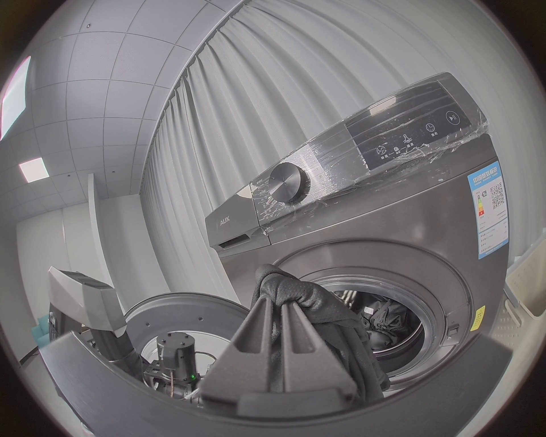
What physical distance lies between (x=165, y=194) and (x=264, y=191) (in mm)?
2236

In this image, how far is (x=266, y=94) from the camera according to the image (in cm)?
74.6

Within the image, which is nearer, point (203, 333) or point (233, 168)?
point (203, 333)

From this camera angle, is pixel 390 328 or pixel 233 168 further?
pixel 233 168

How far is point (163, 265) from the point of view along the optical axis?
8.790 ft

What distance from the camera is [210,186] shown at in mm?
1135

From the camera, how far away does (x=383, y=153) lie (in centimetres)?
13.8

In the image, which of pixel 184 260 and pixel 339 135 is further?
pixel 184 260

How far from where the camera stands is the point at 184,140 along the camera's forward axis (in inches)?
51.70

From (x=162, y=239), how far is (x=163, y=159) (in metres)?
1.45

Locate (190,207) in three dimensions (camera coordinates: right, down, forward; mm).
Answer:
(-853, -109, 1398)

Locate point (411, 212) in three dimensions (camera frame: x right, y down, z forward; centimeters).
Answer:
(16.3, -0.7, 13.7)

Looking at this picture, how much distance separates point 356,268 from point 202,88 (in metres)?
1.79

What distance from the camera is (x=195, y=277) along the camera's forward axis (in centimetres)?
165.1

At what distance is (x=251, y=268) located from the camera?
322 millimetres

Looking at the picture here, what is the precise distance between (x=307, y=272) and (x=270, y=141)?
0.83m

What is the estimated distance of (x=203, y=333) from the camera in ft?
0.85
